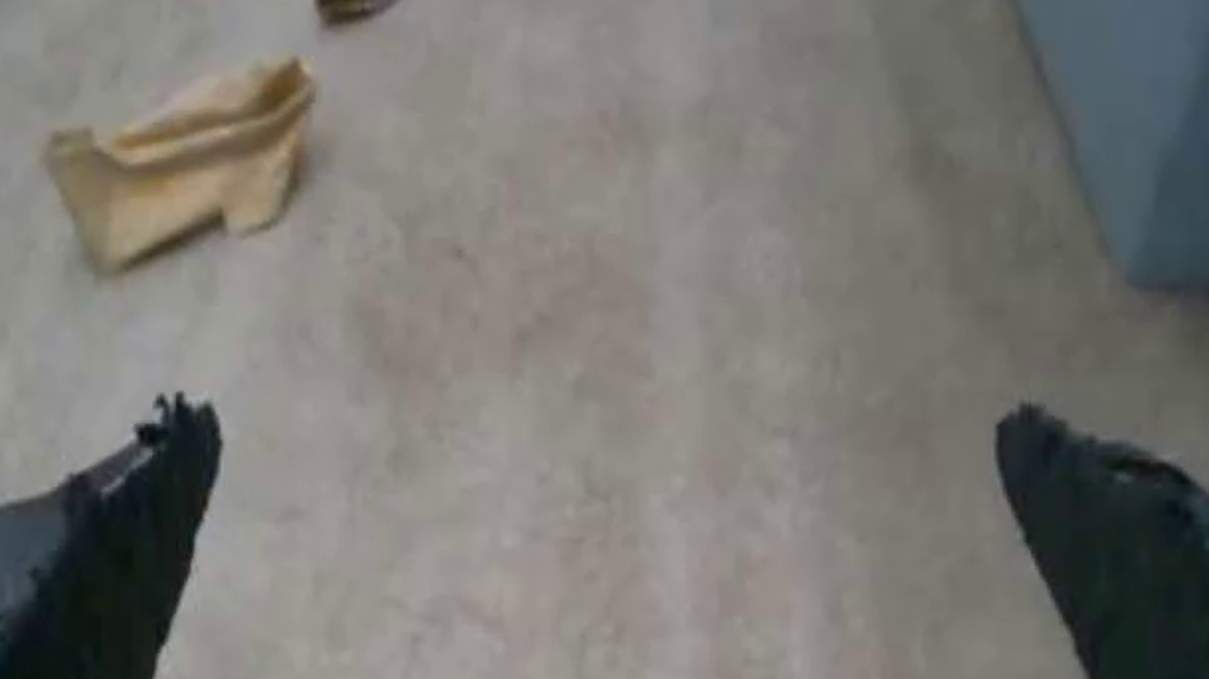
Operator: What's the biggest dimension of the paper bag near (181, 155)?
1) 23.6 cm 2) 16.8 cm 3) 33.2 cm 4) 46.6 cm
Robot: 2) 16.8 cm
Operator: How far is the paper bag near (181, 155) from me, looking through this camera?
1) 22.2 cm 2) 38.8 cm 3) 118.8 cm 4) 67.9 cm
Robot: 4) 67.9 cm
